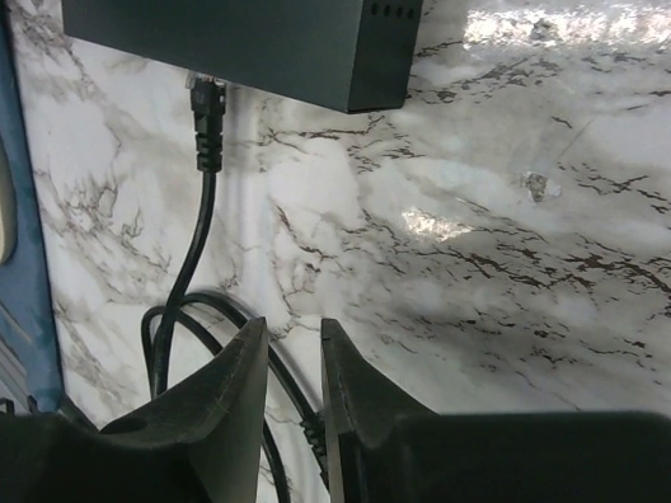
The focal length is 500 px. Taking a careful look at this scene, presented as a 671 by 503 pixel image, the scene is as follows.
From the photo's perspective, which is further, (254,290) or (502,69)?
(254,290)

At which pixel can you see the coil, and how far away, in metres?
[177,319], 0.232 metres

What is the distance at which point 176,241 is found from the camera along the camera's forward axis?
0.238 metres

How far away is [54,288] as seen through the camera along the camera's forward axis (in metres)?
0.379

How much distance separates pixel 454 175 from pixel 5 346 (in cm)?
58.2

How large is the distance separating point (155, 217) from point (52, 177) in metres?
0.129

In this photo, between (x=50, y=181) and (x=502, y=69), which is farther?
(x=50, y=181)

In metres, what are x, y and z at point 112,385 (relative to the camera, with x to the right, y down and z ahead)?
(-0.161, 0.097, 0.349)

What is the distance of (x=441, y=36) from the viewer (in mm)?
128

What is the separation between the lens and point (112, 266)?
29.6 cm

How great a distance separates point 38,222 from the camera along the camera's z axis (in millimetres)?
360

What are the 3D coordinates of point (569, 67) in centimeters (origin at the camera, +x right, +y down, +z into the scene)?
(5.1, -4.0, 11.2)

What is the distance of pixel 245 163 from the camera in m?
0.190

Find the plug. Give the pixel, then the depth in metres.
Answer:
(206, 107), 0.172 metres

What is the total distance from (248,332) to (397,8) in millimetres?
88

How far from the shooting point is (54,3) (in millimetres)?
260

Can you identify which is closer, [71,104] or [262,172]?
[262,172]

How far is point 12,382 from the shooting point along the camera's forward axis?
561 mm

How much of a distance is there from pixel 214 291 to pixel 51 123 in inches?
6.78
